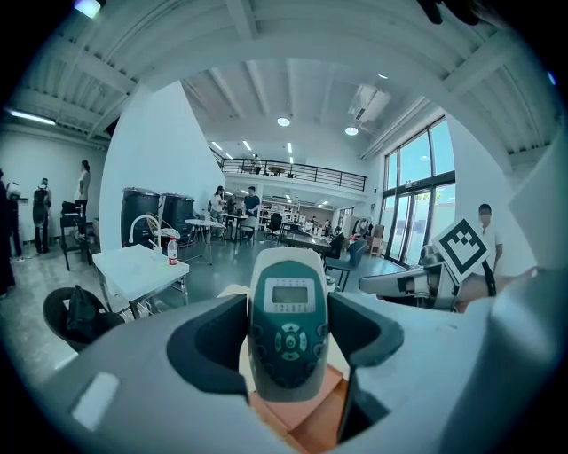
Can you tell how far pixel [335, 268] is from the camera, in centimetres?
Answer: 163.0 cm.
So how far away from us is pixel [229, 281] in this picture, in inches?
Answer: 64.6 in.
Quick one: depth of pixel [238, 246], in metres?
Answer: 3.294 m.
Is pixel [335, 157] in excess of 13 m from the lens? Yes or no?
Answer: No.
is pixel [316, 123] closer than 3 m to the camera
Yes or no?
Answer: No.
